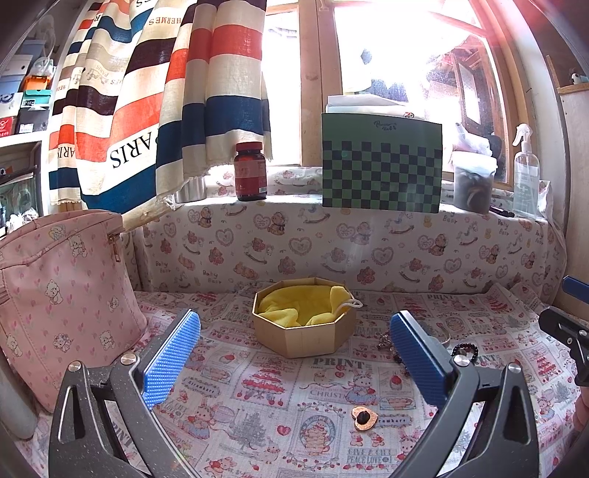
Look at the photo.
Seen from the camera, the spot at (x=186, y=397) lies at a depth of 162 millimetres.
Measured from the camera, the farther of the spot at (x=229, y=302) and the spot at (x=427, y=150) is the spot at (x=229, y=302).
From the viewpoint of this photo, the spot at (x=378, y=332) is 255 millimetres away.
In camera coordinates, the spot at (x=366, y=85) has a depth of 543 millimetres.
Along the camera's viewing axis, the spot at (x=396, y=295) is 345 millimetres out.
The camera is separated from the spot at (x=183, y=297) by 368 millimetres.
